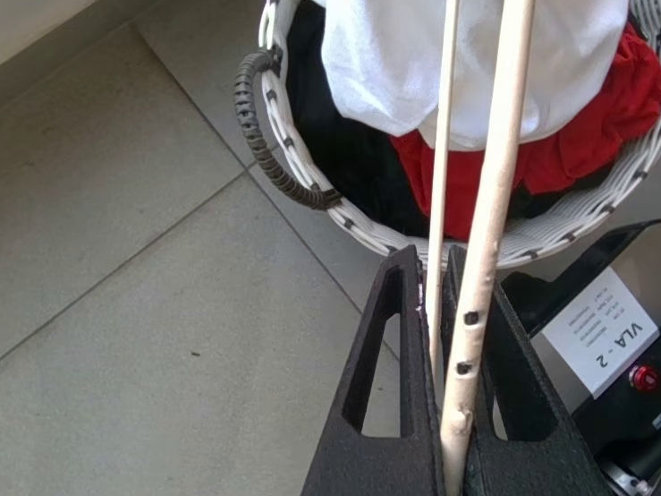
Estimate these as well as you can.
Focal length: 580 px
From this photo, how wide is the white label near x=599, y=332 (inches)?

4.0 inches

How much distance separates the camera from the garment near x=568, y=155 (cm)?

50.8 centimeters

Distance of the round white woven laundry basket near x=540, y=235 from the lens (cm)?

53.7 centimeters

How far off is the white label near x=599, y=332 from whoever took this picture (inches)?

24.5 inches

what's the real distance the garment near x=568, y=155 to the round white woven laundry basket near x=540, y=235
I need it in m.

0.076 meters

